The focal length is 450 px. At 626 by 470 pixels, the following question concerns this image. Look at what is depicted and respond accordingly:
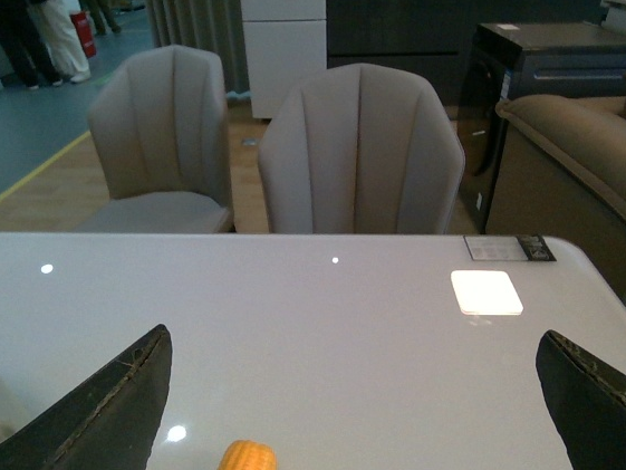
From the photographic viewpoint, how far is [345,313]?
63.8 centimetres

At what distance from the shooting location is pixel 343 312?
2.103 ft

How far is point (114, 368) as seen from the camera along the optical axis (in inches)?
3.22

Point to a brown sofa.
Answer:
[586,162]

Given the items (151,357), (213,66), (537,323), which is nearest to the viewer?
(151,357)

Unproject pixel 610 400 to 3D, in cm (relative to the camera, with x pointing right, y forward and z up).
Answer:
(5.2, 7.6, -2.9)

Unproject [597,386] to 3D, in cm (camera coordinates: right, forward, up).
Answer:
(5.2, 8.0, -2.8)

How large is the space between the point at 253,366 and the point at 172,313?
0.553 ft

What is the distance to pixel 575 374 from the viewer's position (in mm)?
85

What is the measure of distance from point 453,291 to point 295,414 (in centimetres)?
32.0

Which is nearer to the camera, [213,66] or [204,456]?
[204,456]

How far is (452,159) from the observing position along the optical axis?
0.926 meters

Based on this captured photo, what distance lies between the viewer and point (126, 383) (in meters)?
0.079

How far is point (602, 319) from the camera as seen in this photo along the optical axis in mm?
615

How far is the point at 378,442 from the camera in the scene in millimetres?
457

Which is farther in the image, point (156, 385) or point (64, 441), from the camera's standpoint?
point (156, 385)

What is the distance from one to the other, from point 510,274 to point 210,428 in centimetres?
51.2

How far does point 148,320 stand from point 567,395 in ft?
2.038
